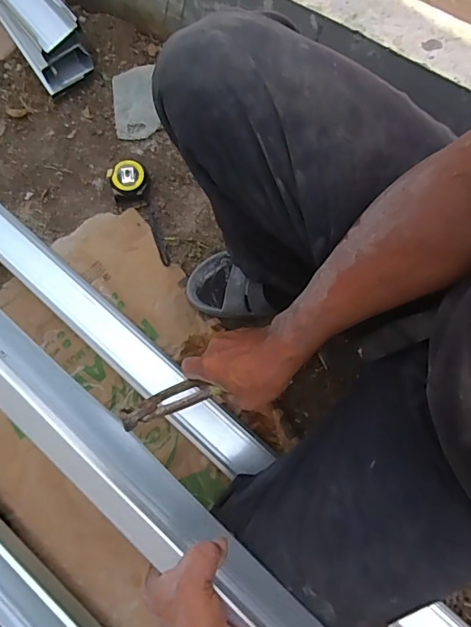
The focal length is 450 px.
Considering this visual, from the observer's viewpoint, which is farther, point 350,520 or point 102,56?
point 102,56

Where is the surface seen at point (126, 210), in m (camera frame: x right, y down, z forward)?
(-0.194, -0.183, 0.755)

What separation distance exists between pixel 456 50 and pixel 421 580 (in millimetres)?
605

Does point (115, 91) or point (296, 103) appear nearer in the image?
point (296, 103)

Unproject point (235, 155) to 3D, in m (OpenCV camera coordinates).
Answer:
(0.000, -0.137, 0.370)

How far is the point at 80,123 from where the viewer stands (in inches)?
31.42

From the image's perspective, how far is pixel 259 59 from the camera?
1.087ft

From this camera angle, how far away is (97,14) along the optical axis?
2.740 ft

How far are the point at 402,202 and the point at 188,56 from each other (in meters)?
0.202

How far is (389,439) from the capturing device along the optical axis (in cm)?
47.6

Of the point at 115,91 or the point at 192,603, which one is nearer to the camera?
the point at 192,603

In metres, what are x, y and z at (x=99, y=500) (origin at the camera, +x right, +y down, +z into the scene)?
(-0.127, 0.170, 0.427)

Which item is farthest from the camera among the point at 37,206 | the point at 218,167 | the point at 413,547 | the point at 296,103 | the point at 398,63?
the point at 37,206

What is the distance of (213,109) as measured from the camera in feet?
1.116

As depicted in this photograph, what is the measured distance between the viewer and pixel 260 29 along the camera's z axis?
338 millimetres

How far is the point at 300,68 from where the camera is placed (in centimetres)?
34.1

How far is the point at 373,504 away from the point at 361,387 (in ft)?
0.366

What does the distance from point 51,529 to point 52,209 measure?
50.6 cm

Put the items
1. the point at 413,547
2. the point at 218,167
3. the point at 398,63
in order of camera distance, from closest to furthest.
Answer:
the point at 218,167
the point at 413,547
the point at 398,63

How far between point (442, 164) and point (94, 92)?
72.5 centimetres

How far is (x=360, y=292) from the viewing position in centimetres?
38.8

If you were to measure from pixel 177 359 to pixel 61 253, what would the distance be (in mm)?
275

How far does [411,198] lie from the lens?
0.337m
